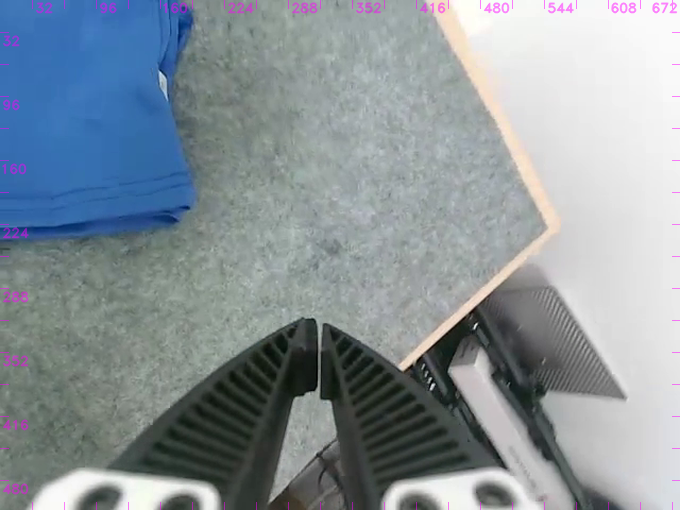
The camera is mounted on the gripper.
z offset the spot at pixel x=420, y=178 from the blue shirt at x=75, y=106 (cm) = 12
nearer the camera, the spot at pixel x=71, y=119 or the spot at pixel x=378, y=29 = spot at pixel x=71, y=119
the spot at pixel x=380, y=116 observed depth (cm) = 37
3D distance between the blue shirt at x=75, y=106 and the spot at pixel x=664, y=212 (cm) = 64
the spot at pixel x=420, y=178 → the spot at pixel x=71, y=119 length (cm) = 24
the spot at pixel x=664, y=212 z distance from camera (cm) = 59
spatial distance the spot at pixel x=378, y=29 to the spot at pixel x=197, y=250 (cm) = 22
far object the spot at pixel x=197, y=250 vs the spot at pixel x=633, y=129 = spot at pixel x=633, y=129
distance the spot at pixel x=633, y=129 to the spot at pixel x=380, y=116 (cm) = 37
